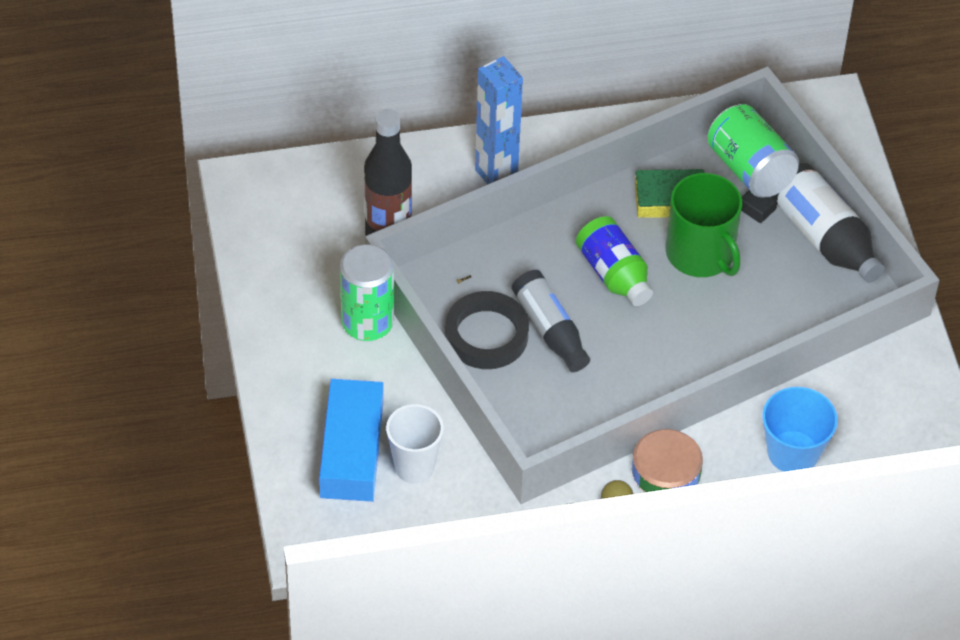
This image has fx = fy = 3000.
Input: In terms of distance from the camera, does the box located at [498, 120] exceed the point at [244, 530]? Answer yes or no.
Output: no
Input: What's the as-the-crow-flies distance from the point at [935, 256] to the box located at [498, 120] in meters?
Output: 1.16 m
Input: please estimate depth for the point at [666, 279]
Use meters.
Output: 3.83 m
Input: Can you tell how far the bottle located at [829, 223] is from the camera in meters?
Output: 3.78 m
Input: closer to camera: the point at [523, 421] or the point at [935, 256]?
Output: the point at [523, 421]
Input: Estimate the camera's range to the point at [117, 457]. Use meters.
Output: 4.45 m
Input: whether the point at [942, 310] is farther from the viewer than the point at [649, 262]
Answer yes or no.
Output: yes
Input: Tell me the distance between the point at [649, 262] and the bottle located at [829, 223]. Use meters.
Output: 0.24 m
